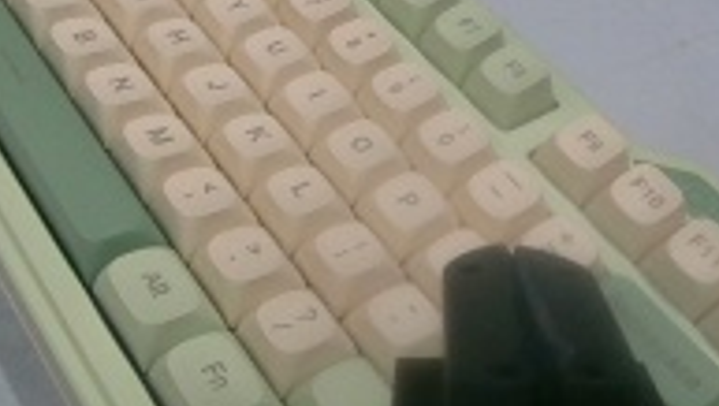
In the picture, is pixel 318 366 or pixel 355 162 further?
pixel 355 162

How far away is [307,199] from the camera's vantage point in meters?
0.18

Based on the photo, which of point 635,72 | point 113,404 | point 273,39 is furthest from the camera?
point 635,72

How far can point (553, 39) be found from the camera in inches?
11.14

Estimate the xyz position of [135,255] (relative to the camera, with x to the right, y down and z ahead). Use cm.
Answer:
(-4.3, 1.1, 16.3)

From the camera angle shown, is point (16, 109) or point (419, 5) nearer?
point (16, 109)

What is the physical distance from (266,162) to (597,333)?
0.11 m

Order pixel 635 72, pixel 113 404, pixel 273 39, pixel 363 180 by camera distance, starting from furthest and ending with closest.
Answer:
pixel 635 72, pixel 273 39, pixel 363 180, pixel 113 404

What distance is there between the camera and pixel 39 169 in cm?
17.7

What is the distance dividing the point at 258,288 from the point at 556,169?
7.6cm

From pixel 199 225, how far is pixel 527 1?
175 millimetres

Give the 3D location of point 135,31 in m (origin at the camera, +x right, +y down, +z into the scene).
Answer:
(-0.054, -0.041, 0.212)

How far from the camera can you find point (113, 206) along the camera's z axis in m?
0.17

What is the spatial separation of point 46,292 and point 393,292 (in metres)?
0.07

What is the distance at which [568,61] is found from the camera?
0.903 feet

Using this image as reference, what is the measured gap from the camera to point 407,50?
0.711ft

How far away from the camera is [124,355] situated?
0.16 meters

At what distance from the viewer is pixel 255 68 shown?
0.20 metres

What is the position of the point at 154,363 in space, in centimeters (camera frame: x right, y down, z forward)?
(-3.8, 3.0, 15.3)

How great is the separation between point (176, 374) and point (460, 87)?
4.14 inches

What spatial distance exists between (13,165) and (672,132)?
19.1 cm

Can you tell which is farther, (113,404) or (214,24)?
(214,24)

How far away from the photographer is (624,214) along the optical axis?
177mm
